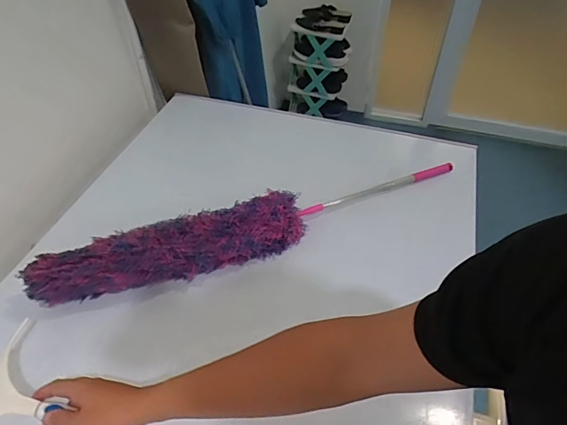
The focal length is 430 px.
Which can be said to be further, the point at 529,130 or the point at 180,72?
the point at 529,130

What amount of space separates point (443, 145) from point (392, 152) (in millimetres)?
122

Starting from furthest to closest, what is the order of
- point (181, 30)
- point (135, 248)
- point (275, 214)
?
point (181, 30), point (275, 214), point (135, 248)

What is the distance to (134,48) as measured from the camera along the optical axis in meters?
1.059

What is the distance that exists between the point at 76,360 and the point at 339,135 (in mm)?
742

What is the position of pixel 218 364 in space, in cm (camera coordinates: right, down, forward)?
(-7.2, 16.9, 47.6)

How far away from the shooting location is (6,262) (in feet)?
2.869

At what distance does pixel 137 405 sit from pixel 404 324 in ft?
1.008

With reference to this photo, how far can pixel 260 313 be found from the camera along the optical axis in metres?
0.697

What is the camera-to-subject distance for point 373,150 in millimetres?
1085

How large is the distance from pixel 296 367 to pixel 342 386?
49 millimetres

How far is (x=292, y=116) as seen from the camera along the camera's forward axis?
42.20 inches

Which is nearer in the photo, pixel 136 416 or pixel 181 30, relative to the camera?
pixel 136 416

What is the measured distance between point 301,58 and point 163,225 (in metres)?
1.438

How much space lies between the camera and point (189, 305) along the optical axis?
2.323 feet

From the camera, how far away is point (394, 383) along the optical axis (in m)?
0.385

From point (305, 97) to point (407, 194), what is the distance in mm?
1353

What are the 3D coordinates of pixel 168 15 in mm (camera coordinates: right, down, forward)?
(-270, -463, 1008)

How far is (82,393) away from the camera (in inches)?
19.24

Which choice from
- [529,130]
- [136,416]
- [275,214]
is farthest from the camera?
[529,130]

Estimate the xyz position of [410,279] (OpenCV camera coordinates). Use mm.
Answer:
(249, 132, 832)

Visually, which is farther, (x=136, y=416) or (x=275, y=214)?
(x=275, y=214)

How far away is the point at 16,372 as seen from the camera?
64.9cm
